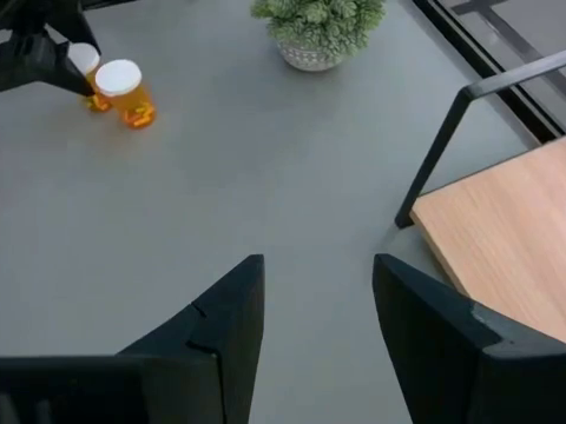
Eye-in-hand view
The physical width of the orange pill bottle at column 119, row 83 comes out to 4 centimeters.
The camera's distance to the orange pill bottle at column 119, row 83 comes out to 39 centimeters.
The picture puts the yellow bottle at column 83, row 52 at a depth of 41 centimeters.
